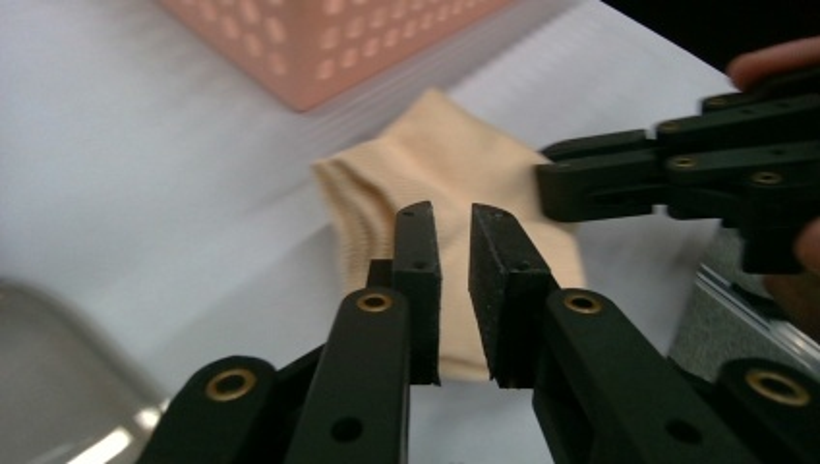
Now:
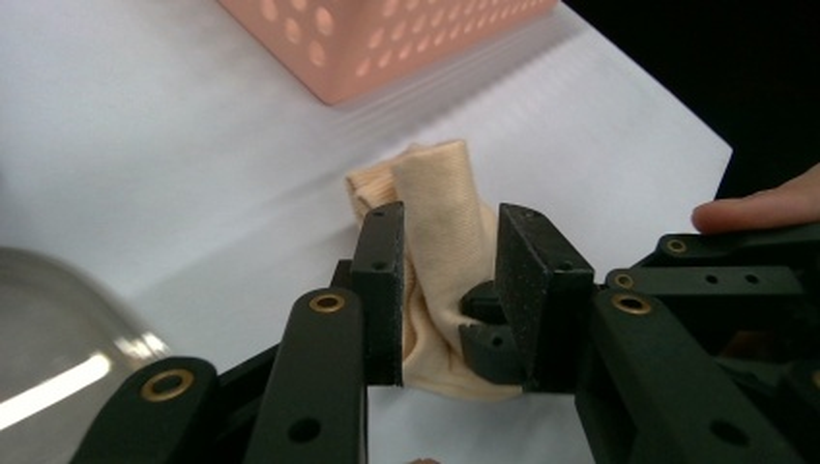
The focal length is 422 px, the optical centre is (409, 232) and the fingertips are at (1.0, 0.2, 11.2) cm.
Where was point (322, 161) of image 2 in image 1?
[295, 167]
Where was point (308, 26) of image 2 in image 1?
[264, 37]
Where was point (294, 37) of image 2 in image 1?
[257, 51]
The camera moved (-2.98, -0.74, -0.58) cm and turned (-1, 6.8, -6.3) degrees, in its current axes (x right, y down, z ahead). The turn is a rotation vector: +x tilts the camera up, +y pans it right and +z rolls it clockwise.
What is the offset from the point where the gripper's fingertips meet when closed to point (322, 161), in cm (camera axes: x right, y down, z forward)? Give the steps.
Match in image 1: (295, 167)
Lens distortion: small
Without the rotation = (295, 167) rotated by (1, -6.8, 6.3) degrees = (248, 141)
Shift in x = 248 - 322 = -74 px
Pixels from centre = 248 - 409 = -161 px
Depth = (focal length * move right - pixels from centre * move ahead) / shift = (422 * (-2.98) - (-161) * (-0.58)) / (-74) = (-1257.56 - 93.38) / (-74) = -1350.94 / (-74) = 18.3 cm
Right of the camera = (x - centre x) * depth / focal length = (322 - 409) * 18.3 / 422 = -3.8 cm
Down from the camera = (y - centre y) * depth / focal length = (161 - 232) * 18.3 / 422 = -3.1 cm
From the fingertips = (right, down, depth) - fingertips = (-3.8, -3.1, 18.3) - (1.0, 0.2, 11.2) = (-4.8, -3.3, 7.1) cm
Would the fingertips close on that exact spot? no
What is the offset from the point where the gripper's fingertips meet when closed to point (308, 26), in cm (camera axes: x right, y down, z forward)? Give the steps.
Match in image 1: (264, 37)
Lens distortion: small
Without the rotation = (264, 37) rotated by (1, -6.8, 6.3) degrees = (228, 0)
Shift in x = 228 - 308 = -80 px
Pixels from centre = 228 - 409 = -181 px
Depth = (focal length * move right - pixels from centre * move ahead) / shift = (422 * (-2.98) - (-181) * (-0.58)) / (-80) = (-1257.56 - 104.98) / (-80) = -1362.54 / (-80) = 17.0 cm
Right of the camera = (x - centre x) * depth / focal length = (308 - 409) * 17.0 / 422 = -4.1 cm
Down from the camera = (y - centre y) * depth / focal length = (26 - 232) * 17.0 / 422 = -8.3 cm
From the fingertips = (right, down, depth) - fingertips = (-4.1, -8.3, 17.0) - (1.0, 0.2, 11.2) = (-5.1, -8.5, 5.8) cm
Would the fingertips close on that exact spot? no
